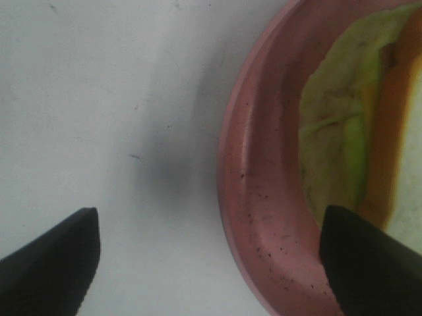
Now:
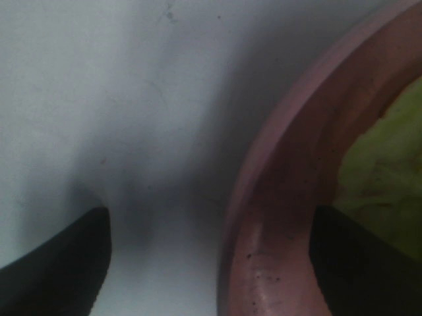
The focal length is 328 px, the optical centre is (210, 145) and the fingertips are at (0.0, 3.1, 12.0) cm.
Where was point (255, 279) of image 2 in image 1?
[249, 195]
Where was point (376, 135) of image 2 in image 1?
[321, 73]
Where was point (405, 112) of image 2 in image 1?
[338, 54]
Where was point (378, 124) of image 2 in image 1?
[322, 64]
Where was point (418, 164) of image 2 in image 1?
[353, 90]
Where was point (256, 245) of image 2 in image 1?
[247, 167]
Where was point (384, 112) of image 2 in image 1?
[324, 56]
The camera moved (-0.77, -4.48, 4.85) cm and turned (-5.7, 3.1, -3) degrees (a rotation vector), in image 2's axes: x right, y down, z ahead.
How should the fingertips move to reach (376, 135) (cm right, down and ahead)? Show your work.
In image 1: (321, 73)
Lens distortion: small
Corrected for the turn = (321, 73) rotated by (5.7, -3.1, 3) degrees = (309, 45)
Parallax in y = 45 - 135 = -90 px
Pixels from centre = 45 - 145 = -100 px
Depth = (focal length · move down - pixels from centre · move ahead) / parallax = (328 · (-4.48) - (-100) · 4.85) / (-90) = (-1469.44 - (-485)) / (-90) = -984.44 / (-90) = 10.9 cm
Right of the camera = (x - centre x) · depth / focal length = (376 - 210) · 10.9 / 328 = 5.5 cm
Down from the camera = (y - centre y) · depth / focal length = (135 - 145) · 10.9 / 328 = -0.3 cm
From the fingertips = (right, down, depth) - fingertips = (5.5, -0.3, 10.9) - (0.0, 3.1, 12.0) = (5.5, -3.4, -1.1) cm
If I closed now, would that point be between the fingertips? no
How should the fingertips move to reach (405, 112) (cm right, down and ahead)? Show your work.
In image 1: (338, 54)
Lens distortion: small
Corrected for the turn = (338, 54) rotated by (5.7, -3.1, 3) degrees = (327, 27)
Parallax in y = 27 - 112 = -85 px
Pixels from centre = 27 - 145 = -118 px
Depth = (focal length · move down - pixels from centre · move ahead) / parallax = (328 · (-4.48) - (-118) · 4.85) / (-85) = (-1469.44 - (-572.3)) / (-85) = -897.14 / (-85) = 10.6 cm
Right of the camera = (x - centre x) · depth / focal length = (405 - 210) · 10.6 / 328 = 6.3 cm
Down from the camera = (y - centre y) · depth / focal length = (112 - 145) · 10.6 / 328 = -1.1 cm
From the fingertips = (right, down, depth) - fingertips = (6.3, -1.1, 10.6) - (0.0, 3.1, 12.0) = (6.3, -4.2, -1.4) cm
If I closed now, would that point be between the fingertips? no
